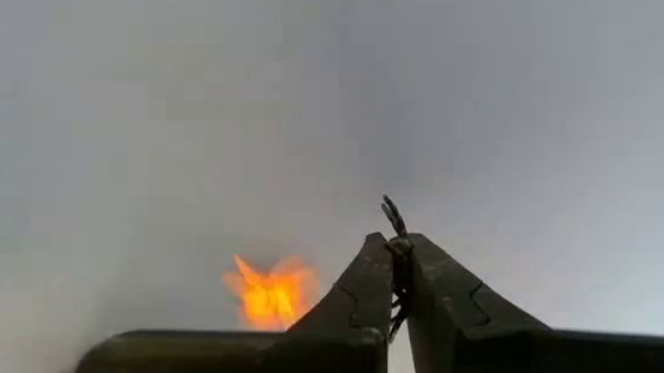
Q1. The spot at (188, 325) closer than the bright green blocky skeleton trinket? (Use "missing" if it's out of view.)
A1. missing

Q2. Find a thin black trinket and give the pixel. (Use "missing" if it's out of view.)
A2. (393, 216)

Q3. Measure the spot at (568, 26) to the spot at (465, 98), straight line. I need it in centimetres.
A3. 3.0 cm

